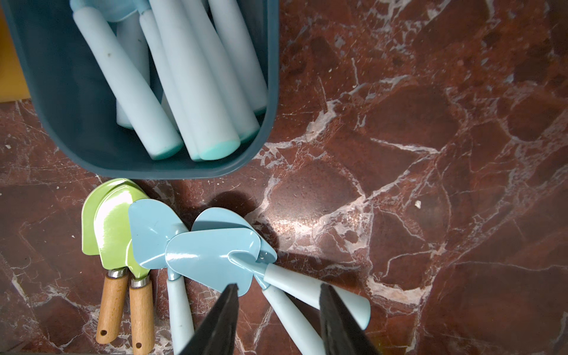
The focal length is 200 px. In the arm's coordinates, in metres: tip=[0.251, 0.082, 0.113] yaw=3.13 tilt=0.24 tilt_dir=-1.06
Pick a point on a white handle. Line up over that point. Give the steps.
White handle: at (306, 339)
Spot straight below the gripper: (293, 203)
Offset right in the picture ≈ 0.019 m
Offset up in the picture ≈ -0.131 m
Picture right, in the arm's axes = (cos(yaw), sin(yaw)) = (cos(3.13), sin(3.13)) = (-1.000, 0.012)
Picture up, in the arm's axes = (-sin(yaw), cos(yaw)) = (-0.012, -1.000)
Move = offset right × picture right + offset up × picture up = 0.019 × (-1.000, 0.012) + (-0.131) × (-0.012, -1.000) = (-0.017, 0.131) m
Target = tip + move = (0.251, 0.082) + (-0.017, 0.131) = (0.234, 0.213) m
Length of the move = √((-0.017)² + 0.131²) = 0.132 m
Lined up before the move (within 0.02 m)? 0.132 ≥ 0.02, so no
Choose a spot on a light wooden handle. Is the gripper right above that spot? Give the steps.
Light wooden handle: at (115, 286)
Spot straight below the gripper: (293, 203)
Offset right in the picture ≈ -0.202 m
Offset up in the picture ≈ -0.099 m
Picture right, in the arm's axes = (cos(yaw), sin(yaw)) = (cos(3.13), sin(3.13)) = (-1.000, 0.012)
Picture up, in the arm's axes = (-sin(yaw), cos(yaw)) = (-0.012, -1.000)
Move = offset right × picture right + offset up × picture up = -0.202 × (-1.000, 0.012) + (-0.099) × (-0.012, -1.000) = (0.203, 0.097) m
Target = tip + move = (0.251, 0.082) + (0.203, 0.097) = (0.454, 0.179) m
Length of the move = √(0.203² + 0.097²) = 0.225 m
Lined up (within 0.02 m)? 0.225 ≥ 0.02, so no
